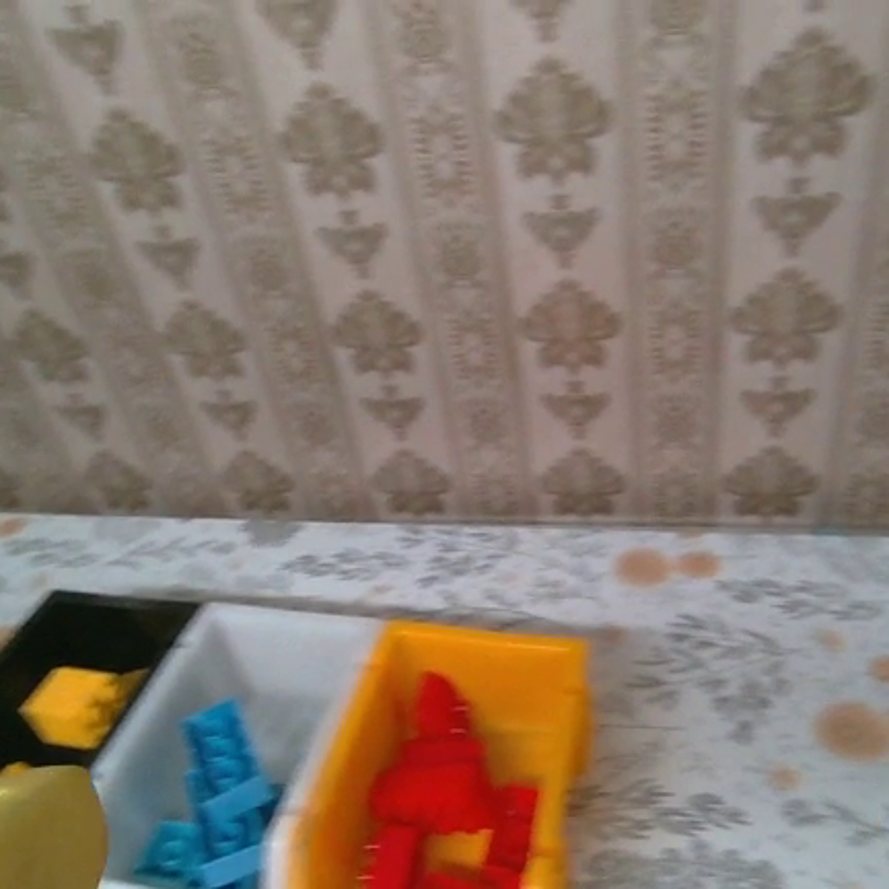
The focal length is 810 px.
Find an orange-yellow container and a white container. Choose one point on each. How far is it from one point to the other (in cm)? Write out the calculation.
Orange-yellow container: pixel (519, 684), depth ≈ 45.9 cm
White container: pixel (291, 663), depth ≈ 50.0 cm
Difference in the image plane ≈ 14.1 cm
Depth difference = 50.0 - 45.9 = 4.1 cm
Distance = sqrt(difference in the image plane^2 + depth difference^2) = sqrt(14.1^2 + 4.1^2) = 14.7 cm
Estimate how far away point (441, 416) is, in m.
0.62
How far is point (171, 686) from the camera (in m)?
0.46
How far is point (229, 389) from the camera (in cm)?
64.1
